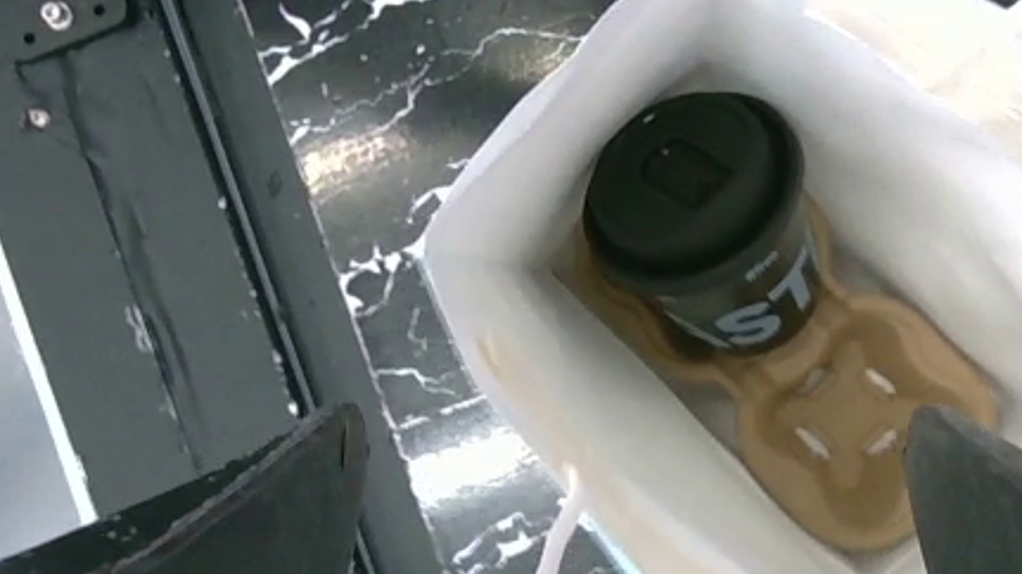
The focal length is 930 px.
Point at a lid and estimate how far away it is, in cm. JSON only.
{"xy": [695, 183], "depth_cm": 34.1}
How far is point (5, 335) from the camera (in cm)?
48.6
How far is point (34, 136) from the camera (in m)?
0.48
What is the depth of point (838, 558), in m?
0.42
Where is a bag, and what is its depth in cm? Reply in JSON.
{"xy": [975, 171], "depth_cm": 27.4}
